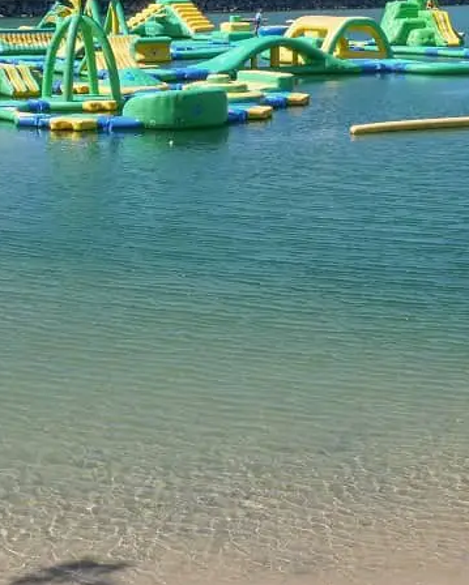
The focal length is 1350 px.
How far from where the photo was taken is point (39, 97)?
106ft

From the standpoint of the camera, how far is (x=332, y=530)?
7701mm

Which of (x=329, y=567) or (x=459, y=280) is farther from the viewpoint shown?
(x=459, y=280)

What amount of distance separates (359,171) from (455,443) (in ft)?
43.6

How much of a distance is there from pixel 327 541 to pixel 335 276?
6.78 meters

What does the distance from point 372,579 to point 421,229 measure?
10.2m

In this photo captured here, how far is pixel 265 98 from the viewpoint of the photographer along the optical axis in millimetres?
31641

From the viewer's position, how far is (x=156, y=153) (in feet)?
78.0

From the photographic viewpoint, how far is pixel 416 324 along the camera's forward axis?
12.0m

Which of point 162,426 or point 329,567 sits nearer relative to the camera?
point 329,567

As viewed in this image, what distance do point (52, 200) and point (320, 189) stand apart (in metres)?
3.99

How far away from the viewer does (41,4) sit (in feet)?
258

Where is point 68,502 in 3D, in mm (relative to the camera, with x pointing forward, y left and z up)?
(8129, 1001, -1263)

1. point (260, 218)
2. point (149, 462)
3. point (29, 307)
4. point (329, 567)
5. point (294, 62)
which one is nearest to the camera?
point (329, 567)

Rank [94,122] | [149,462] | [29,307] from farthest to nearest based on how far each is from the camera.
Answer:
1. [94,122]
2. [29,307]
3. [149,462]

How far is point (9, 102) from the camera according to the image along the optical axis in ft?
101

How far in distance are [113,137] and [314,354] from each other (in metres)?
15.5

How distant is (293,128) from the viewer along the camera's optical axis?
91.8 ft

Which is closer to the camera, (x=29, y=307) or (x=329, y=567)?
(x=329, y=567)

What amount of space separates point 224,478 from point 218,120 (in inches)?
768

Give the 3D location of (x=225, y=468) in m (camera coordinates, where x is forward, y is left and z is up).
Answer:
(8.65, 0.06, -1.12)

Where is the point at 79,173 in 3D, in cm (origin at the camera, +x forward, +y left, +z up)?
(2169, 252, 194)

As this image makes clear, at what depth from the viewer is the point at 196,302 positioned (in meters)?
13.0
